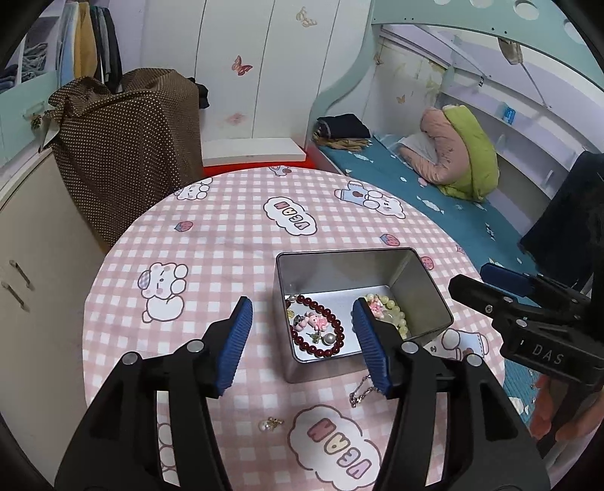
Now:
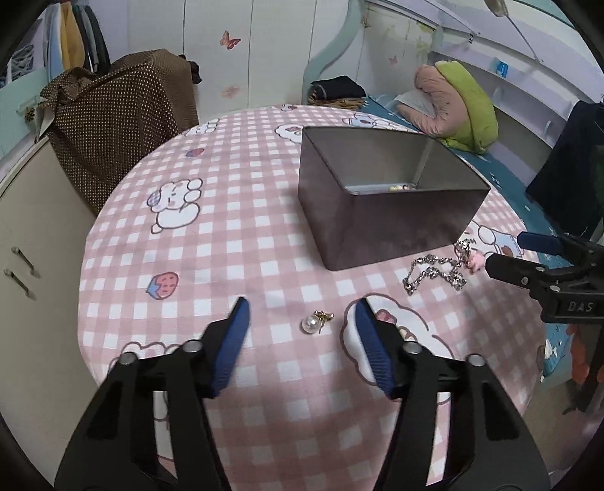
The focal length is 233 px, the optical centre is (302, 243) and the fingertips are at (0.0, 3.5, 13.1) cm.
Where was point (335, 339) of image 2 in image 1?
[284, 437]
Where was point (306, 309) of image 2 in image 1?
[264, 413]
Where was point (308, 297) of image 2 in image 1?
[266, 404]
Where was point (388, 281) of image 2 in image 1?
[336, 394]
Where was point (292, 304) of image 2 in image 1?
[254, 409]
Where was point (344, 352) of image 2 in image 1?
[289, 447]
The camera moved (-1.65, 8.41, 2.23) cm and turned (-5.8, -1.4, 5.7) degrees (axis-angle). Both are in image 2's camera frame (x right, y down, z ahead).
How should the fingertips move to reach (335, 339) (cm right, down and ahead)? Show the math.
Match in image 1: (284, 437)
Lens distortion: too large to triangulate
Depth by eye ≈ 13.1 cm
Right of the camera ≈ 2.0 cm
Down from the camera ≈ 5.8 cm
From the fingertips = (right, down, depth) − fingertips = (2.0, 5.8, 13.1) − (0.0, 3.5, 13.1) = (2.0, 2.3, 0.0) cm
Between the fingers? no
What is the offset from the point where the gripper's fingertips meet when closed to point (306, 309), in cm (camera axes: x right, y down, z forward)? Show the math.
Match in image 1: (264, 413)
Lens distortion: too large to triangulate
Depth by eye ≈ 14.4 cm
Right of the camera = (x − centre x) × depth ÷ focal length = (306 − 302) × 14.4 ÷ 233 = 0.2 cm
Down from the camera = (y − centre y) × depth ÷ focal length = (309 − 243) × 14.4 ÷ 233 = 4.1 cm
From the fingertips = (right, down, depth) − fingertips = (0.2, 4.1, 14.4) − (0.0, 3.5, 13.1) = (0.2, 0.6, 1.3) cm
Between the fingers? maybe
